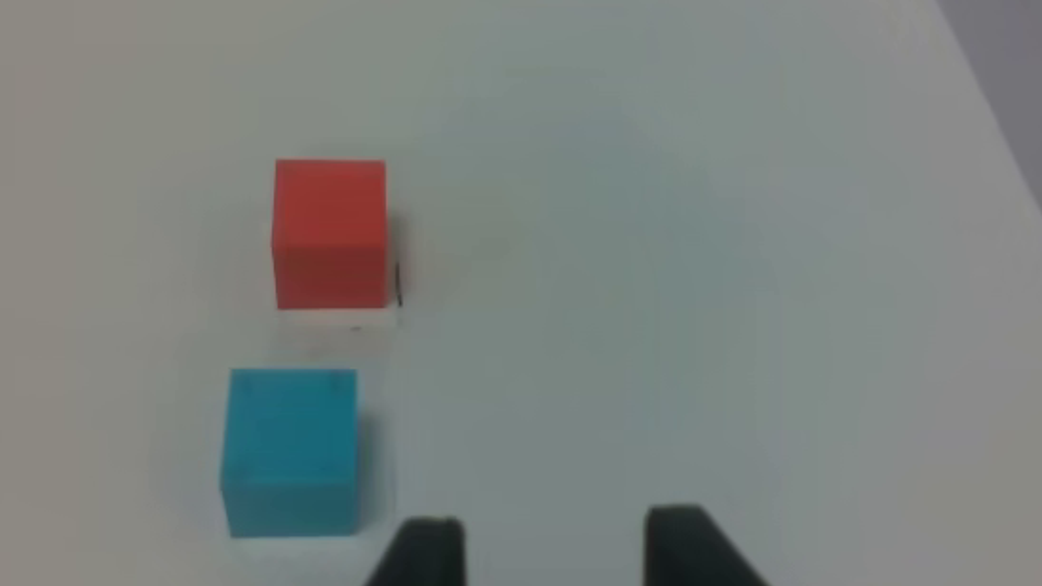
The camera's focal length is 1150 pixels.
Looking at the image, the cyan-blue cube at pixel (288,476) is positioned relative to the red cube at pixel (331,202) in this vertical direction: down.
To sit at the horizontal centre of the frame, the red cube at pixel (331,202) should move right.
